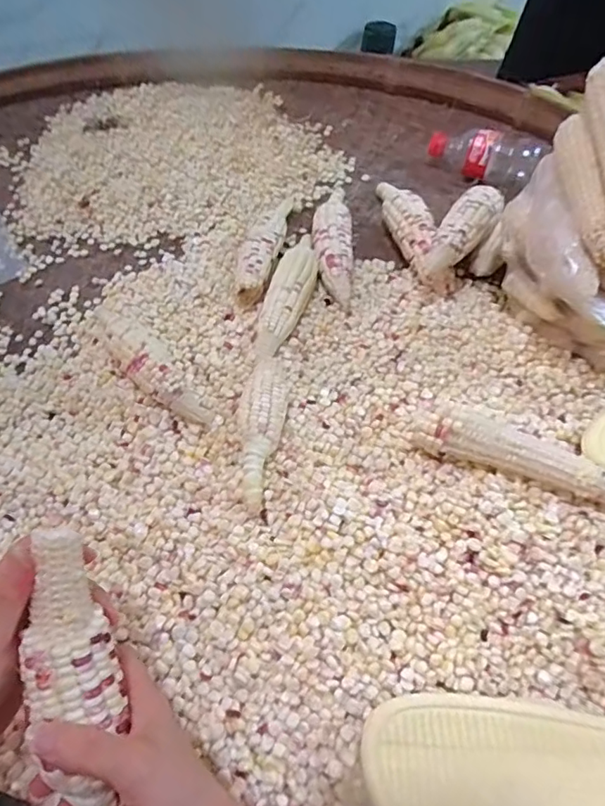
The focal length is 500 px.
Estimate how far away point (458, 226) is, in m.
0.559
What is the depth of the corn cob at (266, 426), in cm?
45.7
